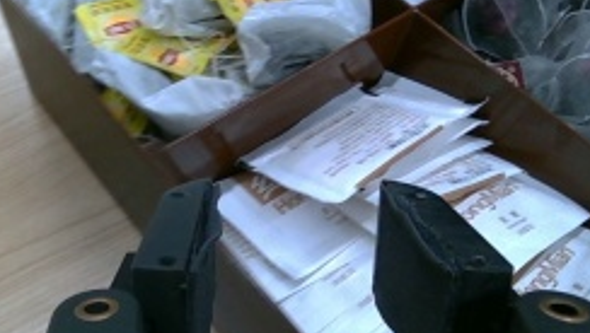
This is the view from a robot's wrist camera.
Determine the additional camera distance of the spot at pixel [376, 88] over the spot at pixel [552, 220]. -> 4.5 cm
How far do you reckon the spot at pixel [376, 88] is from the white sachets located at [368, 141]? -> 5.2 cm
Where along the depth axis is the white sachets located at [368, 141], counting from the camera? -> 18.1 cm
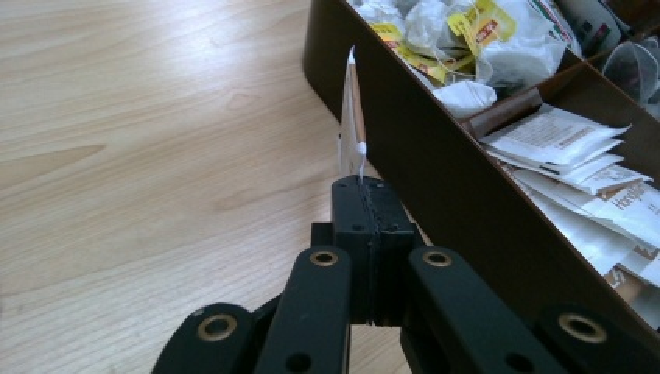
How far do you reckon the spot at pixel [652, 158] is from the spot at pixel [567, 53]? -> 7.4 cm
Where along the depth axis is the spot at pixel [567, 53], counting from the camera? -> 19.5 cm
